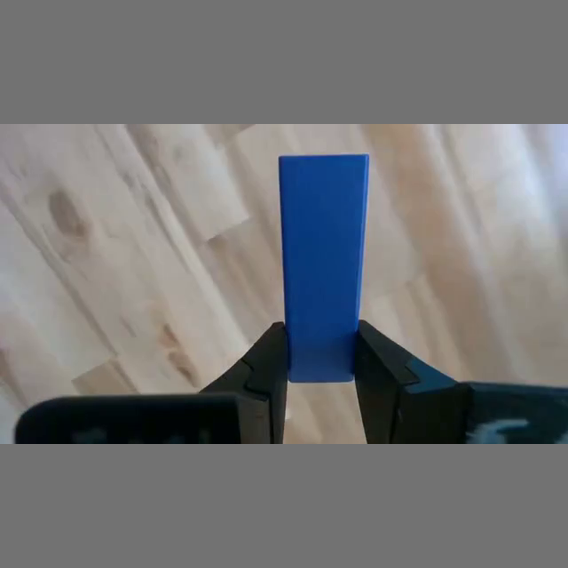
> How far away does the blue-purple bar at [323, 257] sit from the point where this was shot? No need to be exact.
8 centimetres
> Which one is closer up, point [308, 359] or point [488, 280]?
point [308, 359]
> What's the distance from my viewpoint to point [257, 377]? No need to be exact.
7 centimetres
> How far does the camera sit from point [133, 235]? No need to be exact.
19 centimetres
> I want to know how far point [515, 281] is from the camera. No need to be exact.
20 centimetres
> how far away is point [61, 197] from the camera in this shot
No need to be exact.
19 centimetres
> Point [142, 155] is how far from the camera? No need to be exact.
18 centimetres
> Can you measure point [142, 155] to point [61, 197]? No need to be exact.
6 centimetres
